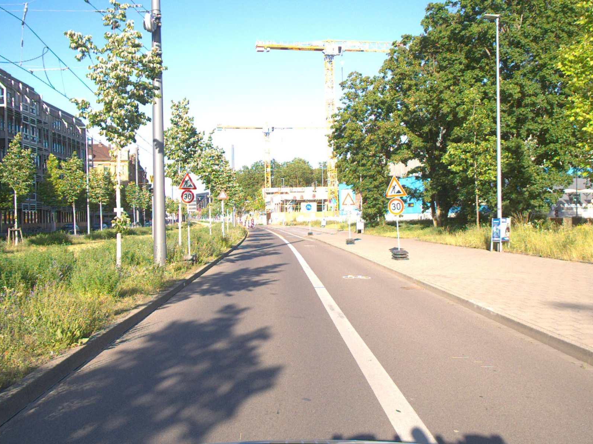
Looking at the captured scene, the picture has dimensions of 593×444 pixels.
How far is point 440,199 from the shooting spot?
48.9 m

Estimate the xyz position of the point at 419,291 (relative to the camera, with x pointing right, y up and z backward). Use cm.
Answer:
(272, -147, -1329)

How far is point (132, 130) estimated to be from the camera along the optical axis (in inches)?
527

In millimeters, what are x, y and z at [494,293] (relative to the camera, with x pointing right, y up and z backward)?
(3831, -1315, -11656)

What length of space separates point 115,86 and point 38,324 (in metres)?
7.31

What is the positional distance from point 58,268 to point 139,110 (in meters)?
4.30

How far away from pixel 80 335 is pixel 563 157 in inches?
1245

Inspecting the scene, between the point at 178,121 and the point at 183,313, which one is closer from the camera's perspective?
the point at 183,313

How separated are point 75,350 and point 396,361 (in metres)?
3.49

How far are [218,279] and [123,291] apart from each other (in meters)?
4.25

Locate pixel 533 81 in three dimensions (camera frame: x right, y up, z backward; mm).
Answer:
(12454, 7063, -31704)

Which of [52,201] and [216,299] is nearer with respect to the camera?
[216,299]

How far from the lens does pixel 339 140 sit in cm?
5598

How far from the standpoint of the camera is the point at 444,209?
49.1 metres

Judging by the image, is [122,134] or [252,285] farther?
[252,285]

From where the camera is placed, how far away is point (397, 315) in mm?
10038

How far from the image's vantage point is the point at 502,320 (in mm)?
9401

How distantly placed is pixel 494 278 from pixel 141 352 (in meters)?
9.56

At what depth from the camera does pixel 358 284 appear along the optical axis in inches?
577

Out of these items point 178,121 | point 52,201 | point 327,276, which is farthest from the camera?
point 52,201

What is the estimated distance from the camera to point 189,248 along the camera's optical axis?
867 inches

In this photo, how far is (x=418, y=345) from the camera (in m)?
7.52

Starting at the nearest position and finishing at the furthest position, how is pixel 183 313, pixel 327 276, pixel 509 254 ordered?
pixel 183 313 < pixel 327 276 < pixel 509 254
